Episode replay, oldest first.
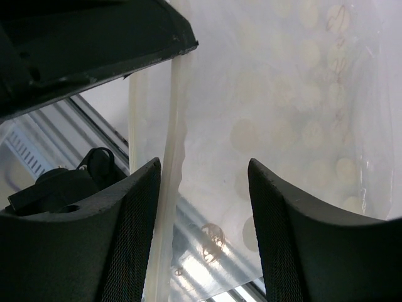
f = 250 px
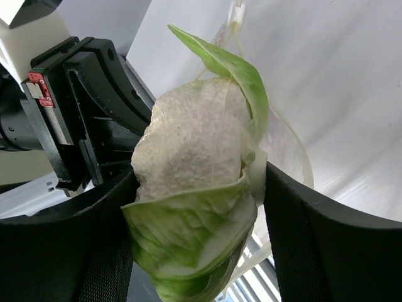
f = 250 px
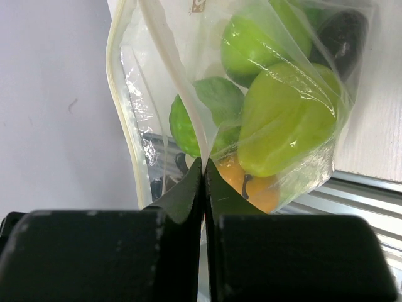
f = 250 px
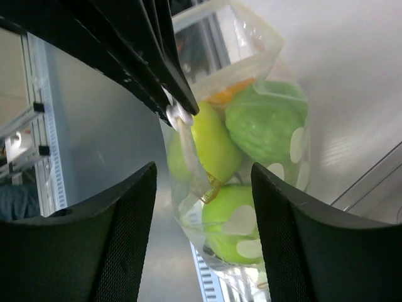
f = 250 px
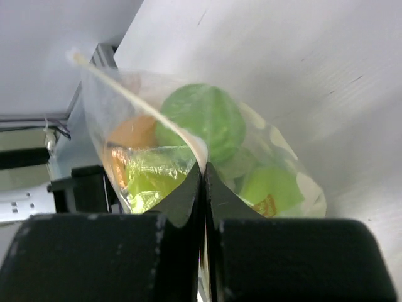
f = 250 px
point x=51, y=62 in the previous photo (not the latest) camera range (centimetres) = 67.2
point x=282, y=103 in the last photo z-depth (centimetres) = 27.8
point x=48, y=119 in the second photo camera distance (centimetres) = 15.3
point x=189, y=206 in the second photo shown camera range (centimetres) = 10.1
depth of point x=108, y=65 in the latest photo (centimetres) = 52.6
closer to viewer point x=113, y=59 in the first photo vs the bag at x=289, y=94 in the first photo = point x=113, y=59 in the first photo
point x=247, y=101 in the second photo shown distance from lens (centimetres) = 12.8
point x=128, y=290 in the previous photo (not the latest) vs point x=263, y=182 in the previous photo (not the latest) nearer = point x=128, y=290 in the previous photo (not the latest)
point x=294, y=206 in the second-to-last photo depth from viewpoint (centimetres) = 8.6
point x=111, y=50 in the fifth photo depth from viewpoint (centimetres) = 54.1
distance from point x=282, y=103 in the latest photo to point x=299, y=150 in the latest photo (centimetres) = 5.6
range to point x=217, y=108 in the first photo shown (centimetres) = 29.7
